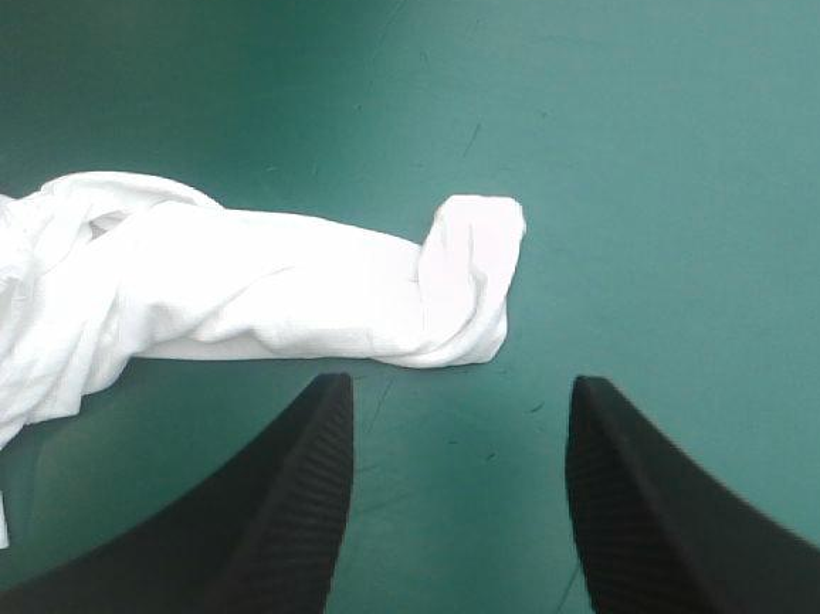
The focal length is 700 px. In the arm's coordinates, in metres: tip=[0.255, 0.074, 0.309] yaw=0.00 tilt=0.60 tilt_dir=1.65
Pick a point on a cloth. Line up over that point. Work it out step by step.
Cloth: at (124, 265)
Going straight down, the gripper lands at: (477, 414)
Offset right in the picture ≈ -0.174 m
Offset up in the picture ≈ 0.070 m
Picture right, in the arm's axes = (cos(yaw), sin(yaw)) = (cos(0.00), sin(0.00)) = (1.000, 0.000)
Picture up, in the arm's axes = (-sin(yaw), cos(yaw)) = (0.000, 1.000)
Move = offset right × picture right + offset up × picture up = -0.174 × (1.000, 0.000) + 0.070 × (0.000, 1.000) = (-0.174, 0.070) m
Target = tip + move = (0.255, 0.074) + (-0.174, 0.070) = (0.081, 0.144) m
Length of the move = √((-0.174)² + 0.070²) = 0.188 m
Lined up already (within 0.02 m)? 0.188 ≥ 0.02, so no
